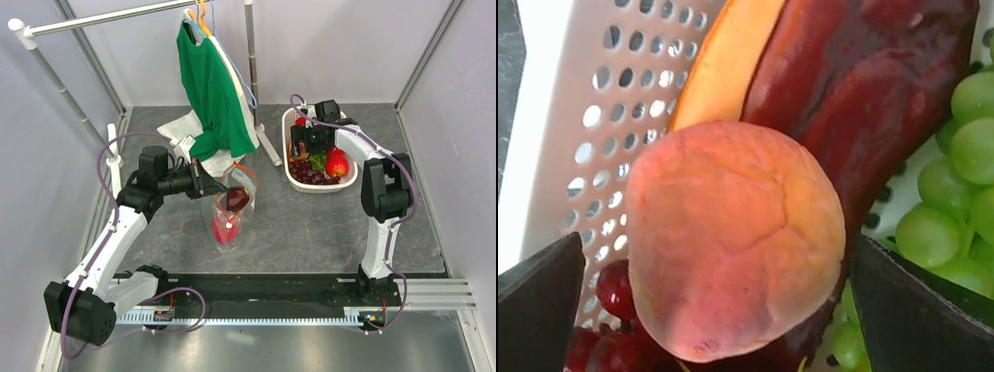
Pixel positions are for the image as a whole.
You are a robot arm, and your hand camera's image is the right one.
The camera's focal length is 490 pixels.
- What is the distance between the peach-coloured round fruit located at (736, 235) and the spot at (762, 318), measured point to point?
A: 4.3 cm B: 2.1 cm
- B
- What's the depth of the spot at (571, 101) in this frame?
A: 24.2 cm B: 6.7 cm C: 12.7 cm
- C
- How far are the spot at (540, 334) and the spot at (900, 48) from each other?
A: 19.7 cm B: 13.1 cm
- B
- Depth estimate for the peach-coloured round fruit located at (736, 235), please.
A: 11.3 cm B: 43.4 cm C: 5.8 cm D: 22.1 cm
- A
